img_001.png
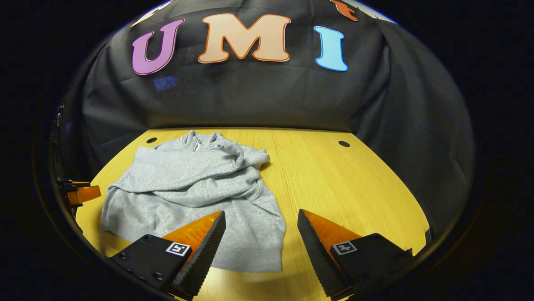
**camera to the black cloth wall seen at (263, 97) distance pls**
Measured from the camera, the black cloth wall seen at (263, 97) is 54.4cm away.

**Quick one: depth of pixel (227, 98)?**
The depth at pixel (227, 98) is 53.1cm.

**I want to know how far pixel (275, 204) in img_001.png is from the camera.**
Pixel (275, 204) in img_001.png is at a depth of 26.4cm.

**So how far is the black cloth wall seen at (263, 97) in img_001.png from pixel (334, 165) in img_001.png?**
The actual distance between the black cloth wall seen at (263, 97) in img_001.png and pixel (334, 165) in img_001.png is close to 39.9cm.

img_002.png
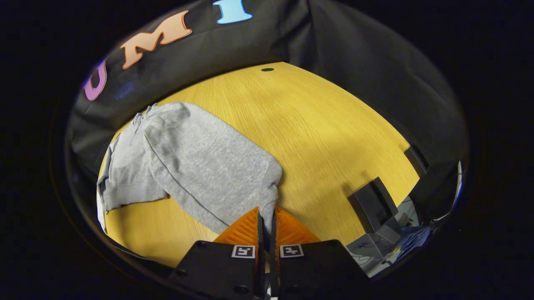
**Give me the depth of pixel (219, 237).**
Pixel (219, 237) has a depth from the camera of 7.6cm.

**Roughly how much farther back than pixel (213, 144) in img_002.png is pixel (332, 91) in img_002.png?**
Relative to the camera, pixel (332, 91) in img_002.png is deeper than pixel (213, 144) in img_002.png by 8.2cm.

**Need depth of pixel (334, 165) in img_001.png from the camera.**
Pixel (334, 165) in img_001.png appears at a camera distance of 41.0cm.

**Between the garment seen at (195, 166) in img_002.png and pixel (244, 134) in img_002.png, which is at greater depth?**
Of the garment seen at (195, 166) in img_002.png and pixel (244, 134) in img_002.png, the more distant from the viewpoint is pixel (244, 134) in img_002.png.

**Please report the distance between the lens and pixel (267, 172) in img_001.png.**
The depth of pixel (267, 172) in img_001.png is 37.9cm.

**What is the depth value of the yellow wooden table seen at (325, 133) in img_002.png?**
Looking through the camera, the yellow wooden table seen at (325, 133) in img_002.png is about 21.6cm away.

